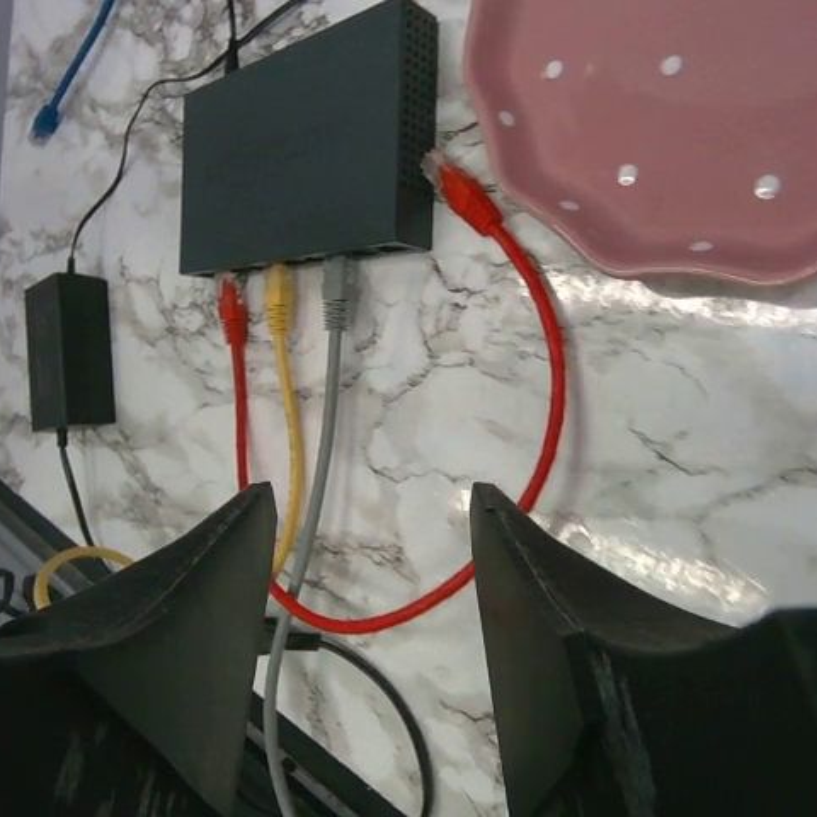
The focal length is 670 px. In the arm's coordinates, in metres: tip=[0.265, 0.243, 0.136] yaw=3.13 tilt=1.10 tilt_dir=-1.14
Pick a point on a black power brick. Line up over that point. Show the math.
Black power brick: pixel (70, 353)
Where the gripper would land: (597, 480)
Error right in the image ~ -0.353 m
Error up in the image ~ 0.082 m
Image right, in the arm's axes = (cos(yaw), sin(yaw)) = (cos(3.13), sin(3.13)) = (-1.000, 0.012)
Image up, in the arm's axes = (-sin(yaw), cos(yaw)) = (-0.012, -1.000)
Move = error right * image right + error up * image up = -0.353 * (-1.000, 0.012) + 0.082 * (-0.012, -1.000) = (0.352, -0.086) m
New position = tip + move = (0.265, 0.243) + (0.352, -0.086) = (0.617, 0.157) m
Distance to move = sqrt(0.352**2 + (-0.086)**2) = 0.362 m
Lined up before the move (within 0.02 m)? 0.362 >= 0.02, so no
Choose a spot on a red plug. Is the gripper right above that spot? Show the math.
Red plug: pixel (463, 194)
Where the gripper would land: (597, 480)
Error right in the image ~ -0.043 m
Error up in the image ~ 0.112 m
Image right, in the arm's axes = (cos(yaw), sin(yaw)) = (cos(3.13), sin(3.13)) = (-1.000, 0.012)
Image up, in the arm's axes = (-sin(yaw), cos(yaw)) = (-0.012, -1.000)
Move = error right * image right + error up * image up = -0.043 * (-1.000, 0.012) + 0.112 * (-0.012, -1.000) = (0.042, -0.113) m
New position = tip + move = (0.265, 0.243) + (0.042, -0.113) = (0.307, 0.130) m
Distance to move = sqrt(0.042**2 + (-0.113)**2) = 0.121 m
Lined up (within 0.02 m)? 0.121 >= 0.02, so no
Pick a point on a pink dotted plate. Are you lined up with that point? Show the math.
Pink dotted plate: pixel (751, 143)
Where the gripper would land: (597, 480)
Error right in the image ~ 0.059 m
Error up in the image ~ 0.102 m
Image right, in the arm's axes = (cos(yaw), sin(yaw)) = (cos(3.13), sin(3.13)) = (-1.000, 0.012)
Image up, in the arm's axes = (-sin(yaw), cos(yaw)) = (-0.012, -1.000)
Move = error right * image right + error up * image up = 0.059 * (-1.000, 0.012) + 0.102 * (-0.012, -1.000) = (-0.060, -0.101) m
New position = tip + move = (0.265, 0.243) + (-0.060, -0.101) = (0.205, 0.142) m
Distance to move = sqrt((-0.060)**2 + (-0.101)**2) = 0.117 m
Lined up (within 0.02 m)? 0.117 >= 0.02, so no
